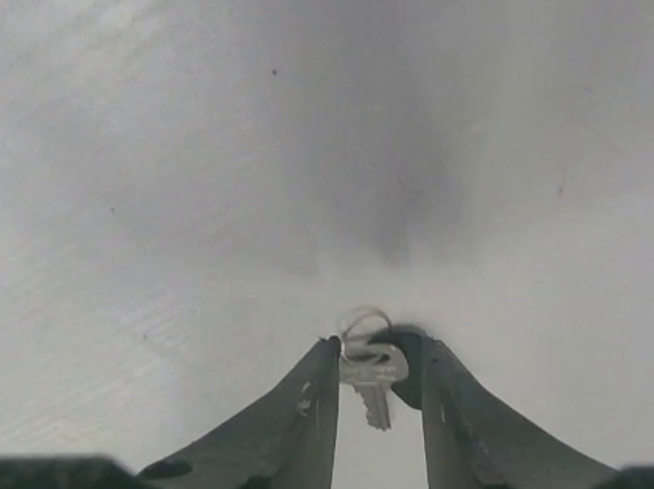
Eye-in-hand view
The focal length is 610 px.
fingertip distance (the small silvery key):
4.3 centimetres
